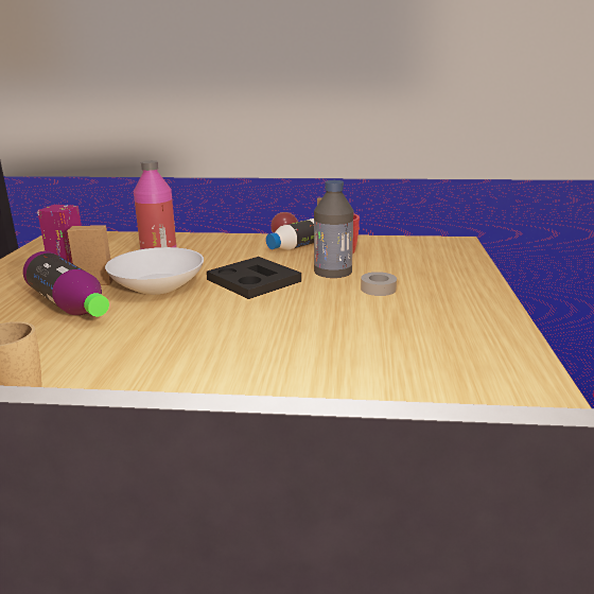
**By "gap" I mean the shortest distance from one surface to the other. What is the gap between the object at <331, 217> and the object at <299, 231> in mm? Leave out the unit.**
93

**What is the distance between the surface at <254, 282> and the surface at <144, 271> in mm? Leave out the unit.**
192

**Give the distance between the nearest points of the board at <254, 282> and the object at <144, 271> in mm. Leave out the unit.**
17

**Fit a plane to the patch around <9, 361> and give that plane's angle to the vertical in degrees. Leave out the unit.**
2

